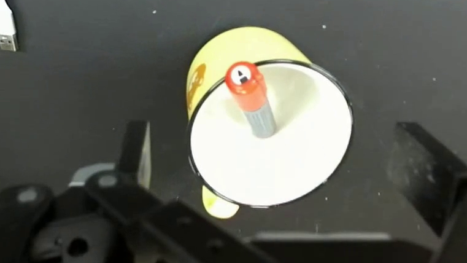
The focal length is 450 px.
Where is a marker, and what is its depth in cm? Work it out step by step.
Location: (248, 93)
Edges: (239, 107), (267, 91)
Apparent span = sqrt((267 - 239)**2 + (107 - 91)**2) = 32 px
Real span ~ 1.7 cm
Distance from the camera = focal length * real span / apparent span = 450 * 1.7 / 32 = 23.9 cm
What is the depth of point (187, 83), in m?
0.321
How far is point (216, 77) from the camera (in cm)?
25.6
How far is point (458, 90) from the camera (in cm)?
35.9
